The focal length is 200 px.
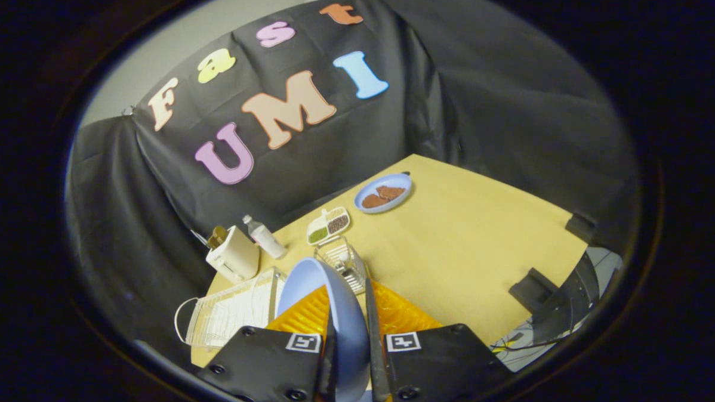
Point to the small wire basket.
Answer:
(342, 260)

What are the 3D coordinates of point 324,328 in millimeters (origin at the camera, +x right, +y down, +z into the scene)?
(-16, 74, 78)

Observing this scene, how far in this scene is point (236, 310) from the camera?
411 millimetres

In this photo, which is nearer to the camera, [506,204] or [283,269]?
[506,204]

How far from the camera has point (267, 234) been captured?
0.57 metres

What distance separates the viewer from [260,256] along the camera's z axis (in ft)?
2.26

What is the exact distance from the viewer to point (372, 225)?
553mm

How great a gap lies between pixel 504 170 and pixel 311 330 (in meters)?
1.06

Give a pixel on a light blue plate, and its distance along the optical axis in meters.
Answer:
(351,328), 0.082 meters

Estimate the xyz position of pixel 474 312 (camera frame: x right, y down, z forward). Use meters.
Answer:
(0.175, 0.188, 0.204)

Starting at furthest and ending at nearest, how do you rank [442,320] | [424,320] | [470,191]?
[470,191] > [442,320] > [424,320]

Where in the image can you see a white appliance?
[233,254]

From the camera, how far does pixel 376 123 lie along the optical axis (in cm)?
86.1

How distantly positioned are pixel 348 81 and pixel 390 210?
73.3cm

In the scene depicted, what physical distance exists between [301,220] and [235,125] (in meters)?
0.64

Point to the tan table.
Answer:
(465, 257)

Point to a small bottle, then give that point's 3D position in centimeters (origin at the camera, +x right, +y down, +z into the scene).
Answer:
[265, 237], at (-29.1, 12.9, 56.1)

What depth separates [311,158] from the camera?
0.91m

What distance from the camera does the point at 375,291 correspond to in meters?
0.12

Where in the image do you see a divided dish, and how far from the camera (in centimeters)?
(328, 225), 63.9 centimeters

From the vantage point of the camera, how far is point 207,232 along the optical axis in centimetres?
91.9

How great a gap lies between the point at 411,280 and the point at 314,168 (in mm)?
765

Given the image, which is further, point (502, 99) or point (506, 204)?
point (502, 99)
